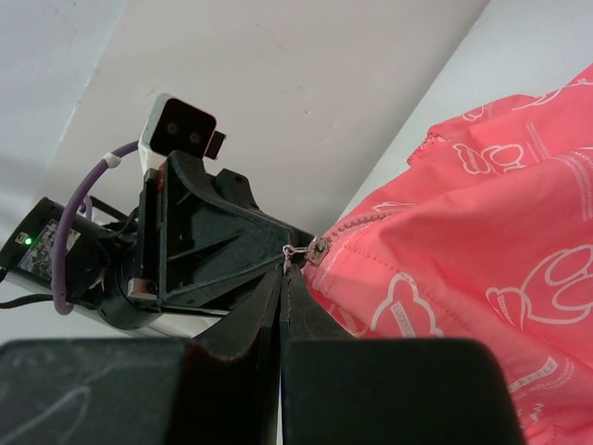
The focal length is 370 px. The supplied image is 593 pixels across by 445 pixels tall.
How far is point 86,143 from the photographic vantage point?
2.271 feet

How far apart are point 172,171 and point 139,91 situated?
0.541m

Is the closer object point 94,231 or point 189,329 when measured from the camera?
point 94,231

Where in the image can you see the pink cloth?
(482, 250)

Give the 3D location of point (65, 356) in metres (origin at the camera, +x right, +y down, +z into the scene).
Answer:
(-0.021, 0.012, 0.033)

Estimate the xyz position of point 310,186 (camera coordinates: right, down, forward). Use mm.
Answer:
(27, -82, 783)

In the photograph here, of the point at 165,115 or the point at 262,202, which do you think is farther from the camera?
the point at 262,202

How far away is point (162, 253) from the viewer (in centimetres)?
20.3

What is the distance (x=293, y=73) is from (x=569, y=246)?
0.596m

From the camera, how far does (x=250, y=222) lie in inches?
7.10

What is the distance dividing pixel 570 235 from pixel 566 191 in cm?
2.8

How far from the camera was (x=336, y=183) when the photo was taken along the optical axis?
788 mm

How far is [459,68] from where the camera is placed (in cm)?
65.7

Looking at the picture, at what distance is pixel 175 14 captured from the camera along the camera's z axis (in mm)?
642

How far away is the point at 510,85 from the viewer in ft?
1.615

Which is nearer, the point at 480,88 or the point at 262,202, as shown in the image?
the point at 480,88

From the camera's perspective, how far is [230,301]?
0.684 ft

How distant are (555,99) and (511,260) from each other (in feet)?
0.539
